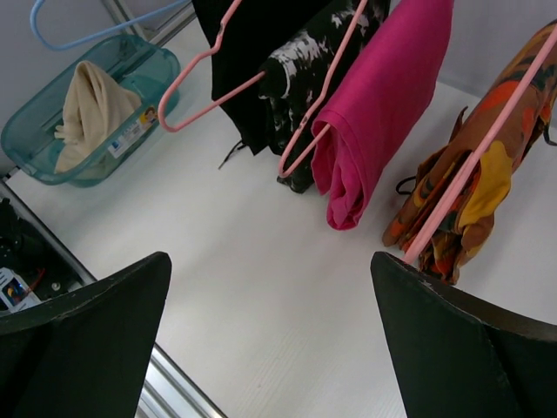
Query: Please determine how far apart pixel (124, 346) and pixel (41, 18) are. Give it in meters.
Result: 0.826 m
Query: In three-dimensional space, how far apart are pixel (298, 363) and pixel (191, 175) (meters)?
Result: 0.389 m
Query: So how far away from us is pixel (525, 128) in this picture (meters)?
Result: 0.279 m
Query: What's the z-distance of pixel (191, 175) from the camera (meters)?
Result: 0.661 m
Query: Let me know the depth of pixel (216, 329). Give it in meters.
Result: 0.524 m
